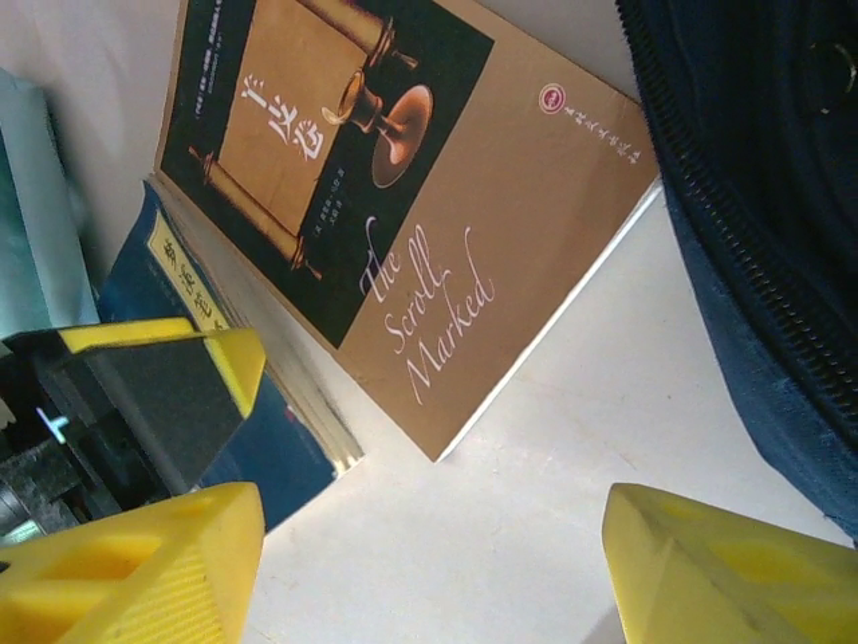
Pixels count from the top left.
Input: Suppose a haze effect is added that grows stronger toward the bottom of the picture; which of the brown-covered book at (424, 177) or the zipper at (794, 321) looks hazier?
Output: the zipper
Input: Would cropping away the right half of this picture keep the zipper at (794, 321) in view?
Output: no
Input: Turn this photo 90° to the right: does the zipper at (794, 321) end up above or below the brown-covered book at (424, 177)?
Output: below
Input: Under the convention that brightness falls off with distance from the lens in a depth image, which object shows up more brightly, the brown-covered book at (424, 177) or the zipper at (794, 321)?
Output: the zipper
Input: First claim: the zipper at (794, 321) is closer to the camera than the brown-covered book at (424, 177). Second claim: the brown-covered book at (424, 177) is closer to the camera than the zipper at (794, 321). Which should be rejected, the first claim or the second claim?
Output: the second claim
